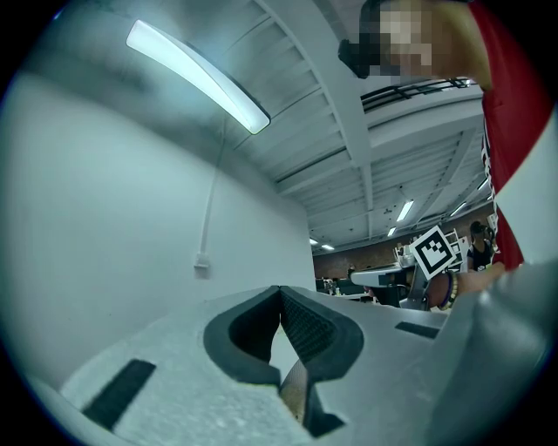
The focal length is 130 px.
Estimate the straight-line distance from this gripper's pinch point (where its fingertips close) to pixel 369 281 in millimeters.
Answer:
186

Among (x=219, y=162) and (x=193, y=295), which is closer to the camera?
(x=193, y=295)

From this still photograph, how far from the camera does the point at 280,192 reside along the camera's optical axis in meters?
2.013

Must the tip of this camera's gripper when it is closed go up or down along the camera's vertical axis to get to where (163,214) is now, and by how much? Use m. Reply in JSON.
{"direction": "up", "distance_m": 0.105}

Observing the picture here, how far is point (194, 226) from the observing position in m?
0.857

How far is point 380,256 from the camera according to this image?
4613mm

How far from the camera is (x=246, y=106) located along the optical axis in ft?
2.336

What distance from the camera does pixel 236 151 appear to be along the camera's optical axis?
1.463 meters

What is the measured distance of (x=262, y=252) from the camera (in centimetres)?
137.8

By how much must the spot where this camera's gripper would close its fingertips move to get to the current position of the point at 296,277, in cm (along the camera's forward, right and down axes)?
(167.7, 25.0, 72.8)

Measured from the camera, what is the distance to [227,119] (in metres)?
1.081

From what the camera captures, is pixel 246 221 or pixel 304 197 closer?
pixel 246 221

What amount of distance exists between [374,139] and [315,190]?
1.333 metres

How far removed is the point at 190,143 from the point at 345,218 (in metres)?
3.530

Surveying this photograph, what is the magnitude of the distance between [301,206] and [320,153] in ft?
4.176

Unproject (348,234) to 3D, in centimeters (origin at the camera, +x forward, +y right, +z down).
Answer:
(459.7, 260.9, 45.1)

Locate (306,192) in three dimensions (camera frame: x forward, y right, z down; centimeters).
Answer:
(246.0, 53.2, -57.4)

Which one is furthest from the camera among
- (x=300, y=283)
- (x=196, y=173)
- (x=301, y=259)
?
(x=301, y=259)

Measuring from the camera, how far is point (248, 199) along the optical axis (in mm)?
1425

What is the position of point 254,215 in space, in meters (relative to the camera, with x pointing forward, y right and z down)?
(1.429, -0.270, -0.079)

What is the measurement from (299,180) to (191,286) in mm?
1759

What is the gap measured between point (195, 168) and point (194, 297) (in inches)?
39.11

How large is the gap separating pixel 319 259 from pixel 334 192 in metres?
3.793

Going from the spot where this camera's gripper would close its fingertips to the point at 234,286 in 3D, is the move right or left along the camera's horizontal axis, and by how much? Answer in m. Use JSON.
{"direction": "left", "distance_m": 0.368}

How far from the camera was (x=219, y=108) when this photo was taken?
0.956m

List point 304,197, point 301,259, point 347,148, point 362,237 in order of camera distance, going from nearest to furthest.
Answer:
point 347,148 < point 301,259 < point 304,197 < point 362,237

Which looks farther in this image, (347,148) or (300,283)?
(300,283)
